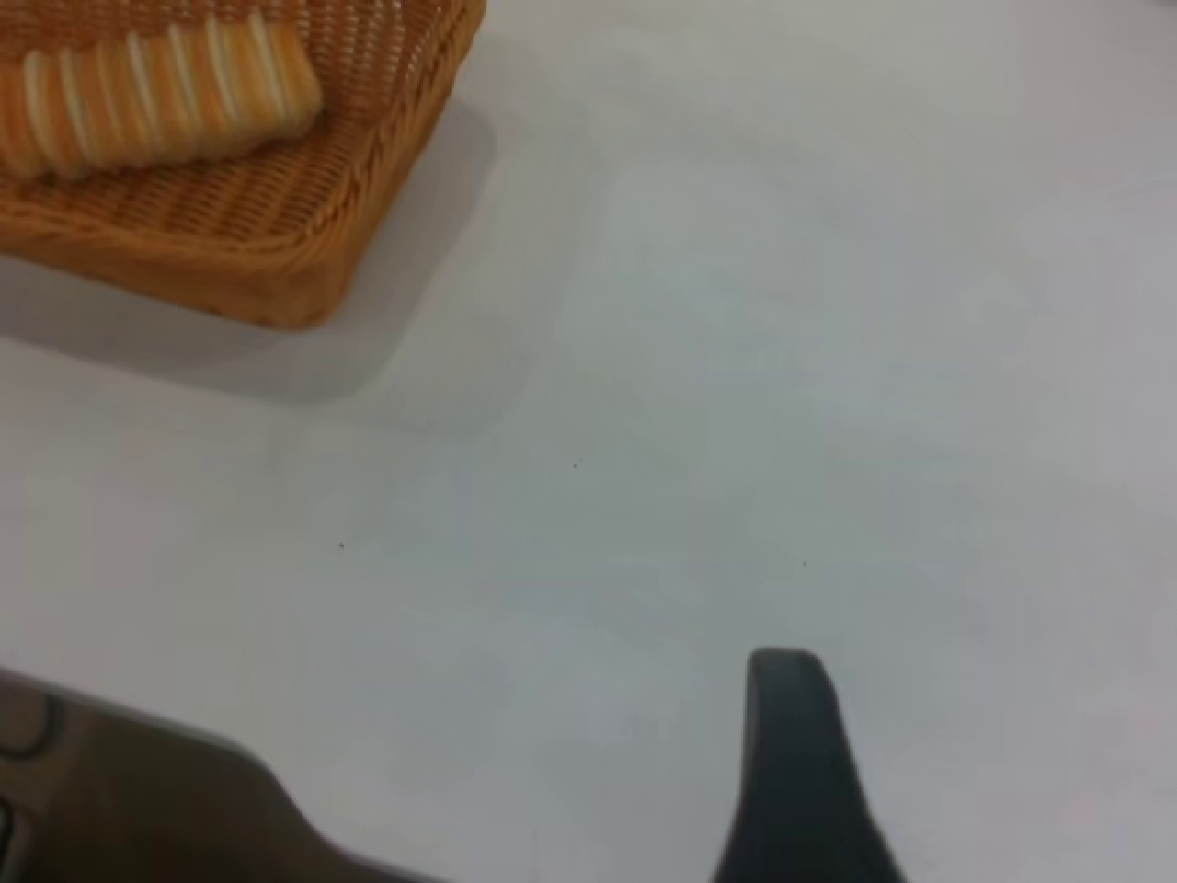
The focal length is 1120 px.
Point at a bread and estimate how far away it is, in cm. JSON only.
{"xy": [210, 91], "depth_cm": 50.9}
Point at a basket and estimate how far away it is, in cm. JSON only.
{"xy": [223, 258], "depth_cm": 41.1}
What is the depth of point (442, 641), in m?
0.440
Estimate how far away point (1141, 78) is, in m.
0.629
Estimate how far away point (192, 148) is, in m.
0.520
